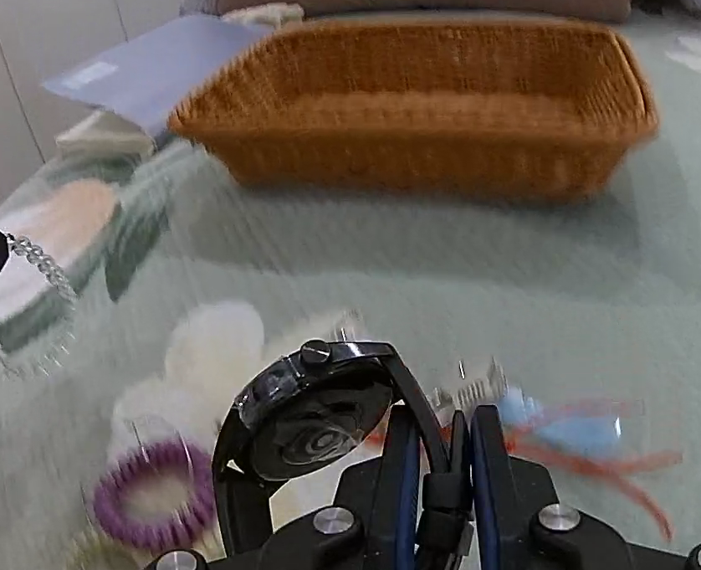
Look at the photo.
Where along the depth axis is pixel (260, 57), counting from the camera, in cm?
Pixel (260, 57) has a depth from the camera of 38.0 cm.
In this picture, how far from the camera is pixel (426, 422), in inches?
In this image, the depth of pixel (426, 422) is roughly 4.2 in.
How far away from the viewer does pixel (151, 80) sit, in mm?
The distance from the camera to pixel (151, 80) is 459 mm.
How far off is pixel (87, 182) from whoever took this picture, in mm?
The estimated depth of pixel (87, 182) from the camera is 406 mm.
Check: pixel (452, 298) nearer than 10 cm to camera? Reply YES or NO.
NO.
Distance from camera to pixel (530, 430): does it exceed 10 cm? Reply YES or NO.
YES.
